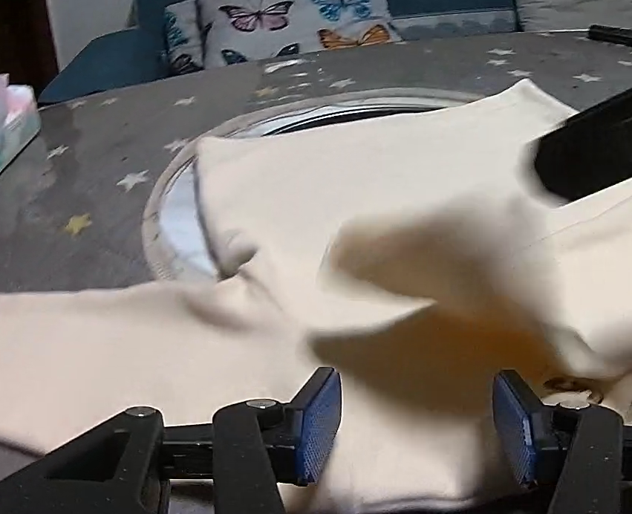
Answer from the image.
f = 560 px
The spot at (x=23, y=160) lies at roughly 46.4 centimeters from the camera.
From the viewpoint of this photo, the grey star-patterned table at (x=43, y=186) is 40.8 centimeters away.
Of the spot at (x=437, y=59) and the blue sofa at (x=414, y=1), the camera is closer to the spot at (x=437, y=59).
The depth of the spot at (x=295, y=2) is 156.2 centimeters.
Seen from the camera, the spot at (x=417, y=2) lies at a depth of 181.9 centimeters.
